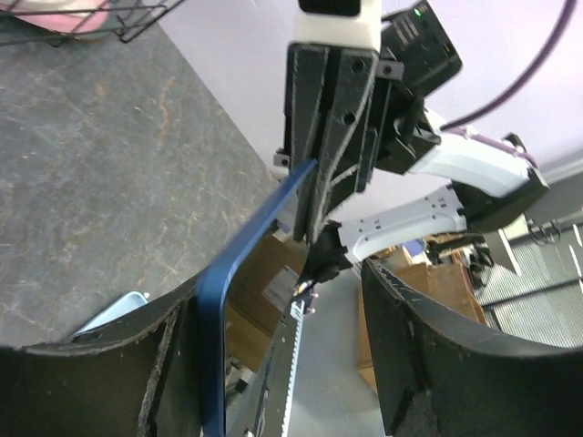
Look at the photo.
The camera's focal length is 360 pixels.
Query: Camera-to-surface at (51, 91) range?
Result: Roughly 42.2 centimetres.
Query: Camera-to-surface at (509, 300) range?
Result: Roughly 414.3 centimetres.
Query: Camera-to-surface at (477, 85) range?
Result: Roughly 70.3 centimetres.
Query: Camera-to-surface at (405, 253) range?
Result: Roughly 101.9 centimetres.
